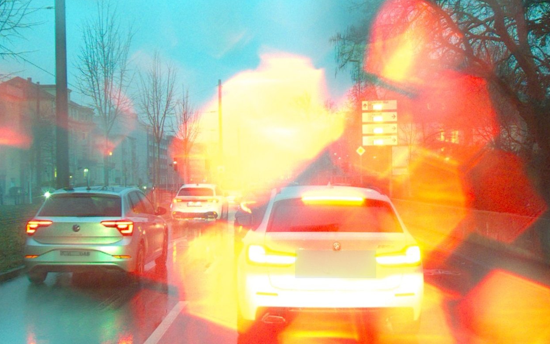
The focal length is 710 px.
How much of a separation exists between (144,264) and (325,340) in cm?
481

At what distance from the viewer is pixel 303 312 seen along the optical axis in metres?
6.22

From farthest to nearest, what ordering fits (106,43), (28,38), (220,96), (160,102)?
1. (220,96)
2. (160,102)
3. (106,43)
4. (28,38)

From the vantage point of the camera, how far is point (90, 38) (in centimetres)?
2445

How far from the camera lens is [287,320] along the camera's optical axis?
6.26 meters

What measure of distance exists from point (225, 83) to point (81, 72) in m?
37.2

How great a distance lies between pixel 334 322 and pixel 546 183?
12203 millimetres

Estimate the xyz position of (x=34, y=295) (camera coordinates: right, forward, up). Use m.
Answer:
(-3.30, 9.86, -1.61)

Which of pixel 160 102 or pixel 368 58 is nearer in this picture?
pixel 368 58

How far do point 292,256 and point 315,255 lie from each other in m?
0.21

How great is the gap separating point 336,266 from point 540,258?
7.86 m

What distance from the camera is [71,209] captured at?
10377 mm

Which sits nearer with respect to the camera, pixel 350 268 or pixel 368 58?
pixel 350 268

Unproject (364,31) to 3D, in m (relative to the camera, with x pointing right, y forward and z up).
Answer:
(3.66, 29.23, 5.49)

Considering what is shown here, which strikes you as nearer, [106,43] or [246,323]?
[246,323]

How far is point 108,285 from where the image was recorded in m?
10.3

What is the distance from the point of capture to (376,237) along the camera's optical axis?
634 centimetres

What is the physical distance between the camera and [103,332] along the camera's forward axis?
10175 mm

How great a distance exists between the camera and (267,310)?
247 inches

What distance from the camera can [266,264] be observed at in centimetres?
632

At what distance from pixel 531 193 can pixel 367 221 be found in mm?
13039

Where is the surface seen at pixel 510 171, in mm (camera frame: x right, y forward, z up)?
(6234, 18670, 17)

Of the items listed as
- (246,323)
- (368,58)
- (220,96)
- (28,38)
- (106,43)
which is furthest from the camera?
(220,96)
